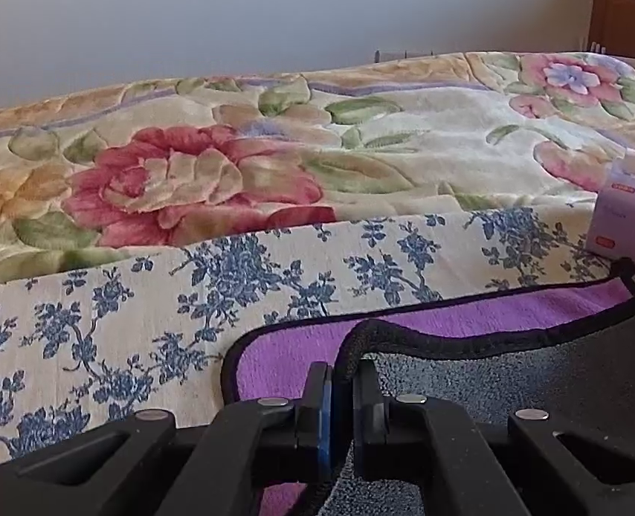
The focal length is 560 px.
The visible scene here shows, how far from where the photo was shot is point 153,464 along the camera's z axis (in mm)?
83

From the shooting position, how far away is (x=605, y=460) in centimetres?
7.6

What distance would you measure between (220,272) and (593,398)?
278mm

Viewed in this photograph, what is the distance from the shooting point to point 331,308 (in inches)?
14.30

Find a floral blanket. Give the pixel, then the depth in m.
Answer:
(207, 178), 0.569 m

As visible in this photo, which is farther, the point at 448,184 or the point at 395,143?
the point at 395,143

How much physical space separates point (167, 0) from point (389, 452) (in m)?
1.52

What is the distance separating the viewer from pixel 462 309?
0.35m

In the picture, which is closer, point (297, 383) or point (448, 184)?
point (297, 383)

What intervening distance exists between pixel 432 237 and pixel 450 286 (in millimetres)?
57

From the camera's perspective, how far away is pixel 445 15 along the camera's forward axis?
1.54 metres

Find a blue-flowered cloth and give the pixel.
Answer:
(103, 326)

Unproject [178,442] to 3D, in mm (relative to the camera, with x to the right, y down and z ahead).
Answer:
(-24, 32, 91)

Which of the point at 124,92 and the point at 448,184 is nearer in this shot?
the point at 448,184

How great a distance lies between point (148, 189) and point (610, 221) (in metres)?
0.43

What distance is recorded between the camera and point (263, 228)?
0.48m

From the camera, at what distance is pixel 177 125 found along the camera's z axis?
0.67m

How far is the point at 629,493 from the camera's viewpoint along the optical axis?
2.50 inches

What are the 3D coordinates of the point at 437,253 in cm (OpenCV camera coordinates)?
(9.1, -0.3, 41.3)
